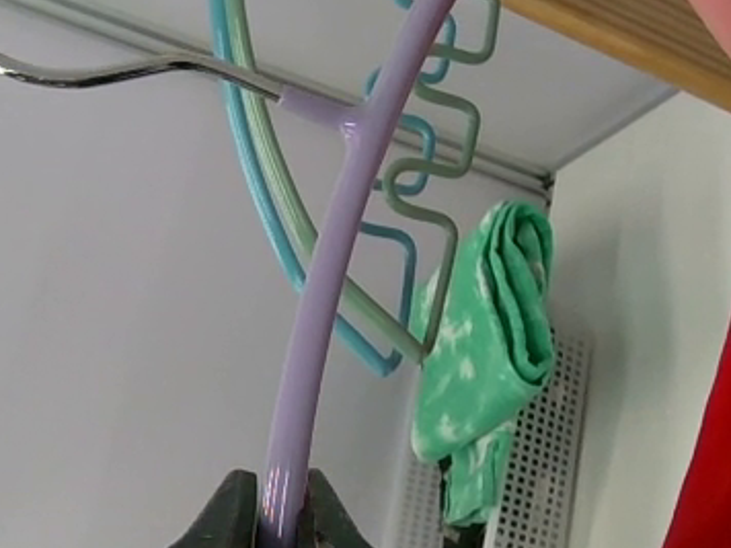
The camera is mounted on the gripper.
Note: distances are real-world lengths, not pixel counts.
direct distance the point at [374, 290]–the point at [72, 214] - 382 mm
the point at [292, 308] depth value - 991 mm
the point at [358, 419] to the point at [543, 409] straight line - 272 mm
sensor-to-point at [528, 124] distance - 1032 mm
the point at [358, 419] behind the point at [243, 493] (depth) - 871 mm
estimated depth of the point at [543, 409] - 795 mm
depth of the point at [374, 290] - 1043 mm
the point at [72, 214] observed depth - 913 mm
